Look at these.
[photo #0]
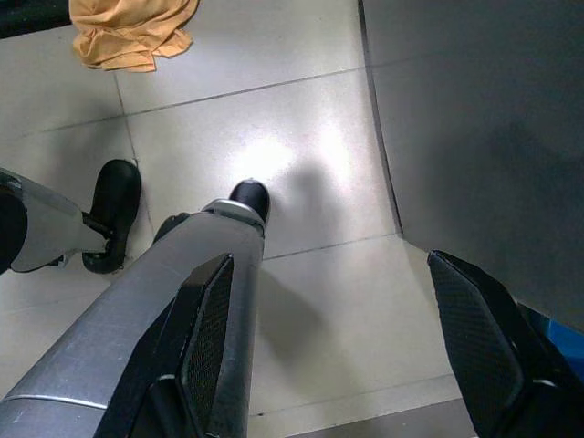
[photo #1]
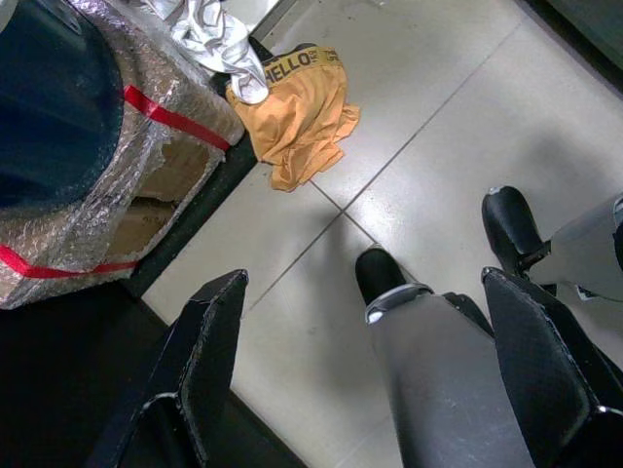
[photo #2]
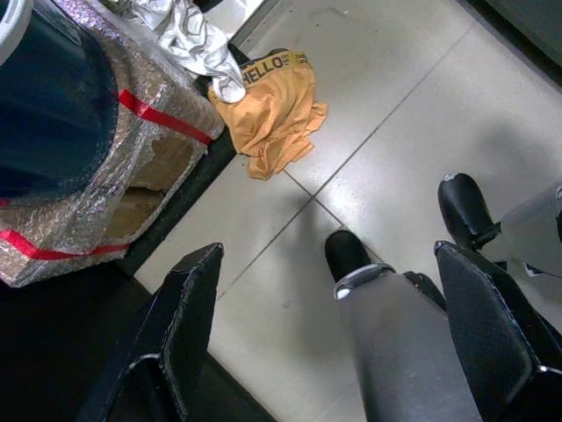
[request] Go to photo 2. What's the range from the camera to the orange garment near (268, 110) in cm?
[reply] 57.5
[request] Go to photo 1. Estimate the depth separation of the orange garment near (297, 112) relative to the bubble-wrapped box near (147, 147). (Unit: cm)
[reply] 16.3
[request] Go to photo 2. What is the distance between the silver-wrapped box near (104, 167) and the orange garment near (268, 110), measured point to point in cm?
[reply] 27.4
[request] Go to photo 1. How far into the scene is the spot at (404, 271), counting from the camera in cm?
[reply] 63.4
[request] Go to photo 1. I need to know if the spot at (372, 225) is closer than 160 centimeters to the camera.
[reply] yes
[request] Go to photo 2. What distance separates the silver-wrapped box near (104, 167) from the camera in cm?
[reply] 40.5
